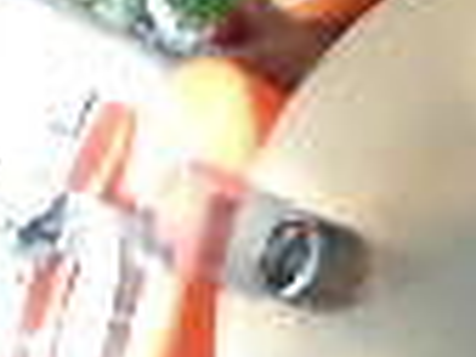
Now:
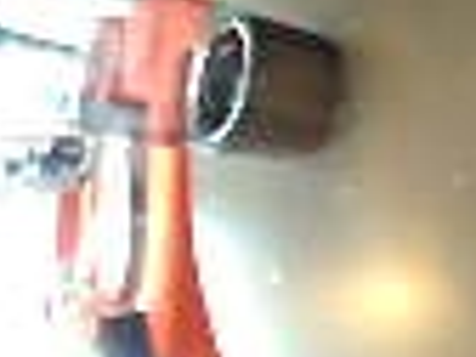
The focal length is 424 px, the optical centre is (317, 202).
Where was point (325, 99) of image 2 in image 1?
[354, 277]
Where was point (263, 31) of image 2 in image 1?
[323, 230]
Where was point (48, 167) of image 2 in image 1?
[23, 239]
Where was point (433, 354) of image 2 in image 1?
out of view
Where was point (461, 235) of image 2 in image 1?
out of view
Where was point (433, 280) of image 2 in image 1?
out of view
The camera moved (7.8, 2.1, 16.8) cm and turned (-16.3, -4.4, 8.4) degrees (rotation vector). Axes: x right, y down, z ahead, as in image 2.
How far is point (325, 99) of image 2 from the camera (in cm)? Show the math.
Same point in image 1: (354, 277)
Lens distortion: small
Corrected for the turn = (354, 277) rotated by (16.3, 4.4, -8.4) degrees = (389, 147)
Disparity in x = 389 - 325 = 64 px
Pixels from centre = 389 - 317 = 72 px
Depth = (focal length × move right - pixels from centre × move ahead) / disparity = (424 × 7.8 - 72 × 16.8) / 64 = (3307.2 - 1209.6) / 64 = 2097.6 / 64 = 32.8 cm
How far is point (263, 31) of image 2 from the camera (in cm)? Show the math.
Same point in image 1: (323, 230)
Lens distortion: too large to triangulate
Depth by eye ≈ 30.3 cm
